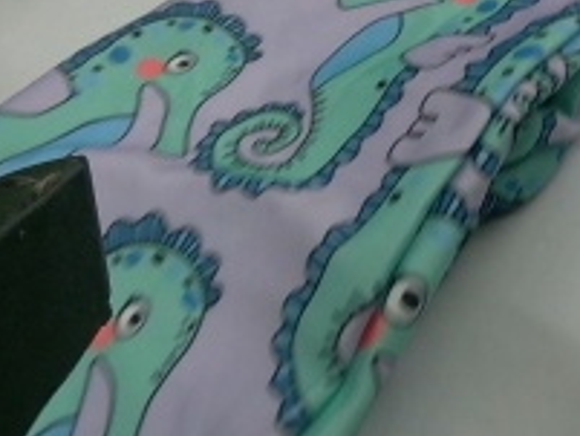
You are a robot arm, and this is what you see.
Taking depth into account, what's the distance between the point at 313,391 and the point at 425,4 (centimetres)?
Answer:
roughly 11.7 centimetres
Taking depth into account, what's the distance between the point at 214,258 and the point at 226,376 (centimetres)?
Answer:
roughly 2.7 centimetres
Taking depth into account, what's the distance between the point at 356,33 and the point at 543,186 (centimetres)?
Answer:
roughly 7.0 centimetres
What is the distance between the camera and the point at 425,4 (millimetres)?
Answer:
roughly 179 millimetres
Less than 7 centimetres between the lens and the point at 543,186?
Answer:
no
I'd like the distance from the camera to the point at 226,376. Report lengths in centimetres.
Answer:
roughly 13.0 centimetres
